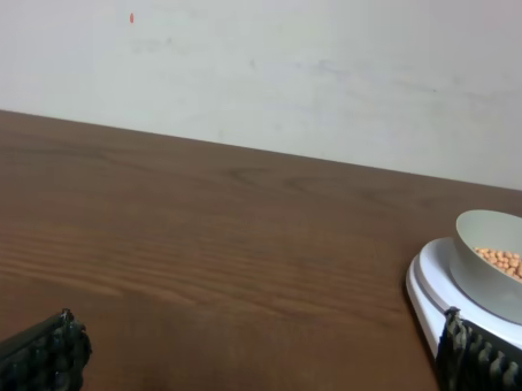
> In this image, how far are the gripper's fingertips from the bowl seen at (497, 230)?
The bowl is 352 millimeters away.
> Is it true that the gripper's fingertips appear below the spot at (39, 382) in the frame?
No.
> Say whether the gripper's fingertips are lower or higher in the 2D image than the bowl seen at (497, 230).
The gripper's fingertips are lower in the 2D image.
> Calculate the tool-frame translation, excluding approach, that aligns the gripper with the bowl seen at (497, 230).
The gripper should go 226 millimeters right and 108 millimeters down.
